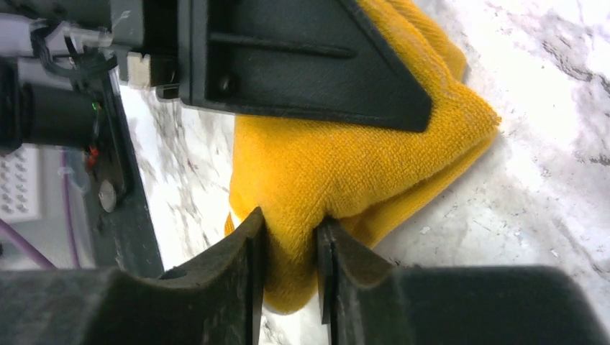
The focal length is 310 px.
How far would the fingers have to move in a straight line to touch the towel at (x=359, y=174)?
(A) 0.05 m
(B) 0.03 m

A

